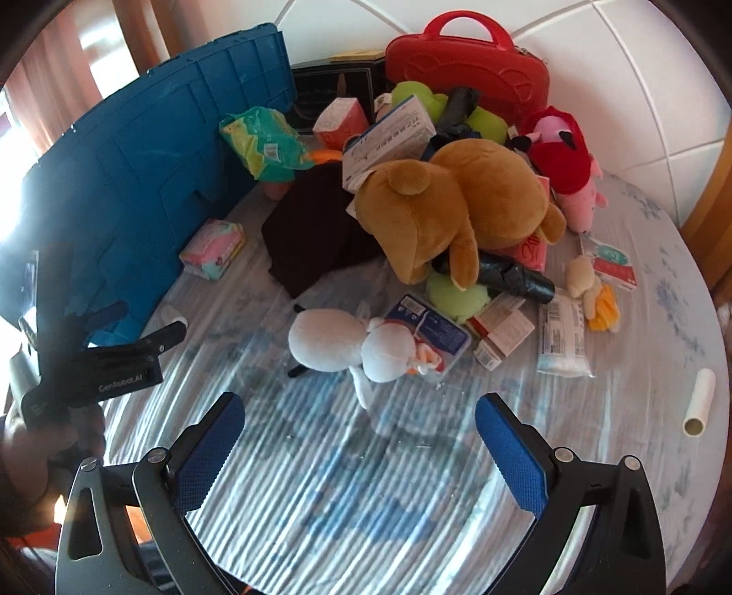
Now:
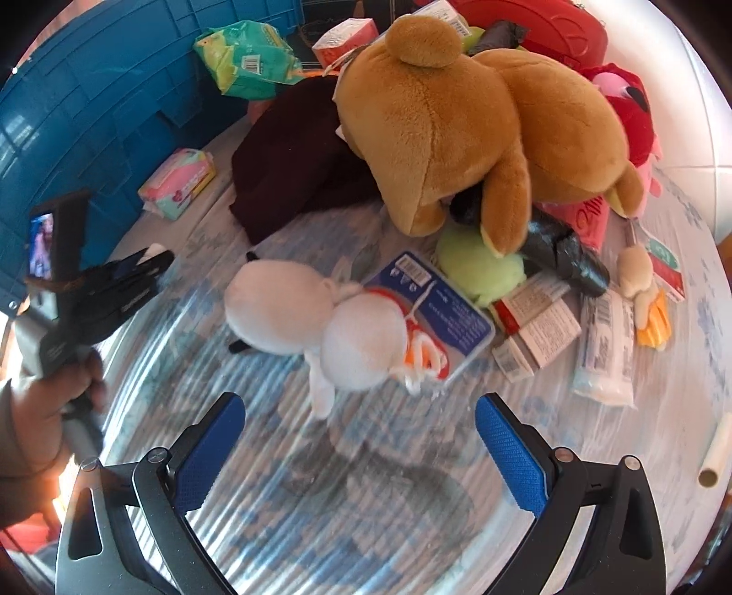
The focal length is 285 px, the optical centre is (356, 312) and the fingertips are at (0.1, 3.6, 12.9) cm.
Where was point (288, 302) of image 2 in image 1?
[336, 334]
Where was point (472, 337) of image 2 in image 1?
[456, 343]
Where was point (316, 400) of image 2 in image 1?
[360, 398]
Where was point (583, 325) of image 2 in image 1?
[540, 323]
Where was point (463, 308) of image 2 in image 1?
[448, 326]
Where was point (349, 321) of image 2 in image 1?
[378, 343]
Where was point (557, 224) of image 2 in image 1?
[503, 260]
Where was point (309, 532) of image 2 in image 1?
[363, 498]
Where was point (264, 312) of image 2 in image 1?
[319, 346]
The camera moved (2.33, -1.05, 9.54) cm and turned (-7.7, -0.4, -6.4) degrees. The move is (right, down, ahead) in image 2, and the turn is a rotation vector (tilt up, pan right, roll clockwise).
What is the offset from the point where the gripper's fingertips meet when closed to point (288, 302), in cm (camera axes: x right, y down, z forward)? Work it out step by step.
Match in image 1: (336, 334)
Lens distortion: small
Corrected for the turn = (336, 334) rotated by (7.7, 0.4, 6.4) degrees = (338, 293)
Shift in x = 338 - 288 = 50 px
Pixels from centre = 338 - 356 = -18 px
Depth = (focal length × move right - pixels from centre × move ahead) / shift = (285 × 2.33 - (-18) × 9.54) / 50 = (664.05 - (-171.72)) / 50 = 835.77 / 50 = 16.7 cm
Right of the camera = (x - centre x) × depth / focal length = (288 - 356) × 16.7 / 285 = -4.0 cm
Down from the camera = (y - centre y) × depth / focal length = (302 - 312) × 16.7 / 285 = -0.6 cm
From the fingertips = (right, down, depth) - fingertips = (-4.0, -0.6, 16.7) - (0.1, 3.6, 12.9) = (-4.1, -4.2, 3.8) cm
If I closed now, would that point be between the fingertips? no
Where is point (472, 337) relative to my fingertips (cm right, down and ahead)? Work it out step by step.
Match in image 1: (456, 343)
Lens distortion: small
Corrected for the turn = (456, 343) rotated by (7.7, 0.4, 6.4) degrees = (455, 316)
Shift in y = 316 - 337 = -21 px
Pixels from centre = 316 - 312 = 4 px
Depth = (focal length × move down - pixels from centre × move ahead) / shift = (285 × (-1.05) - 4 × 9.54) / (-21) = (-299.25 - 38.16) / (-21) = -337.41 / (-21) = 16.1 cm
Right of the camera ≈ 7.0 cm
Down from the camera ≈ 1.5 cm
From the fingertips = (right, down, depth) - fingertips = (7.0, 1.5, 16.1) - (0.1, 3.6, 12.9) = (6.9, -2.1, 3.2) cm
If I closed now, would that point be between the fingertips? no
